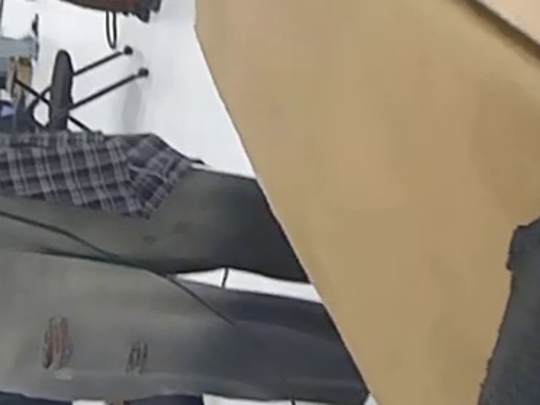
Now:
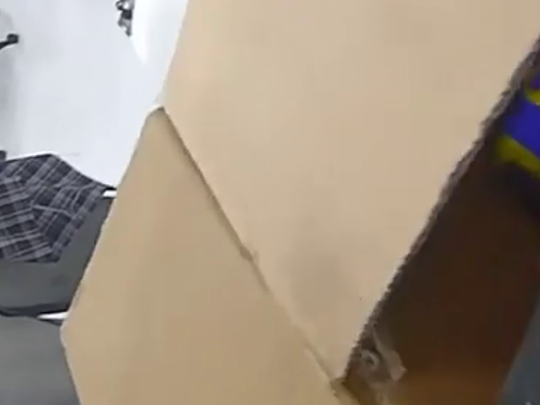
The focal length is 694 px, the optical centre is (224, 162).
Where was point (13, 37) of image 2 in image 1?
[143, 71]
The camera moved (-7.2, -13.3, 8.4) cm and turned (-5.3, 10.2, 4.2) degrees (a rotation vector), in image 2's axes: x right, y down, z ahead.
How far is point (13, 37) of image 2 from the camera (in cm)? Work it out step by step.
Same point in image 1: (143, 71)
Lens distortion: small
With the camera's turn undone = (143, 71) rotated by (5.3, -10.2, -4.2) degrees = (2, 11)
Parallax in y = 11 − 37 = -26 px
Pixels from centre = 11 − 162 = -151 px
Depth = (focal length × move down − pixels from centre × move ahead) / parallax = (694 × (-13.3) − (-151) × 8.4) / (-26) = (-9230.2 − (-1268.4)) / (-26) = -7961.8 / (-26) = 306.2 cm
